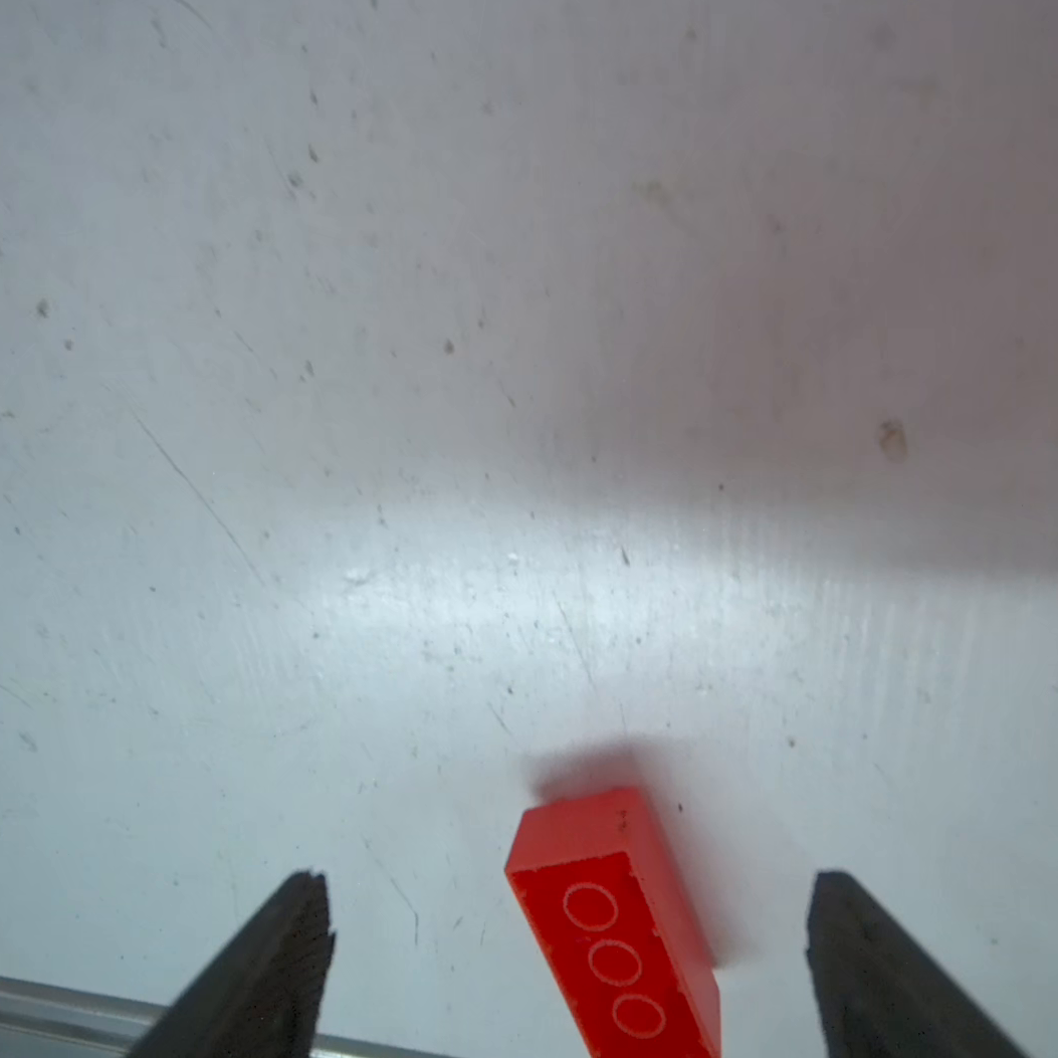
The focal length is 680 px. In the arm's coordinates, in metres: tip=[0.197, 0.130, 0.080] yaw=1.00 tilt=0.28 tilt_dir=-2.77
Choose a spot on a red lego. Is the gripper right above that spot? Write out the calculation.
Red lego: pixel (588, 868)
Spot straight below the gripper: (619, 659)
Offset right in the image ≈ -0.004 m
Offset up in the image ≈ -0.038 m
Image right, in the arm's axes = (cos(yaw), sin(yaw)) = (cos(1.00), sin(1.00)) = (0.540, 0.841)
Image up, in the arm's axes = (-sin(yaw), cos(yaw)) = (-0.841, 0.540)
Move = offset right × image right + offset up × image up = -0.004 × (0.540, 0.841) + (-0.038) × (-0.841, 0.540) = (0.030, -0.024) m
New position = tip + move = (0.197, 0.130) + (0.030, -0.024) = (0.227, 0.106) m
Length of the move = √(0.030² + (-0.024)²) = 0.038 m
Lined up (within 0.02 m)? 0.038 ≥ 0.02, so no
